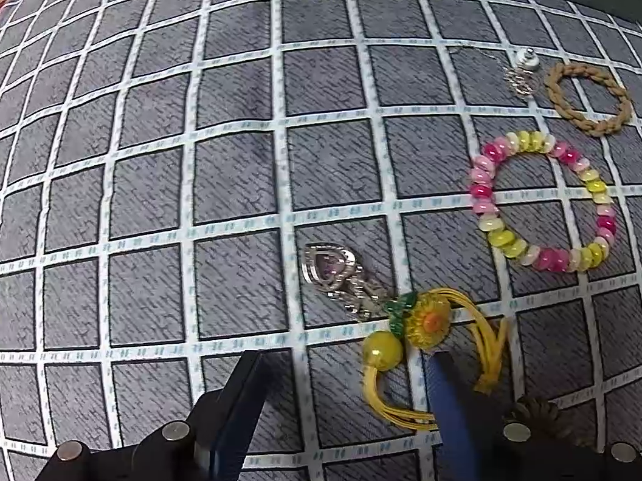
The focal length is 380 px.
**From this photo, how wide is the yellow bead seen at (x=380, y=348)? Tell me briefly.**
The true width of the yellow bead seen at (x=380, y=348) is 1.3 cm.

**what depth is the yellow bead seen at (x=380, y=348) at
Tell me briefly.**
From the viewpoint of this photo, the yellow bead seen at (x=380, y=348) is 11.8 cm away.

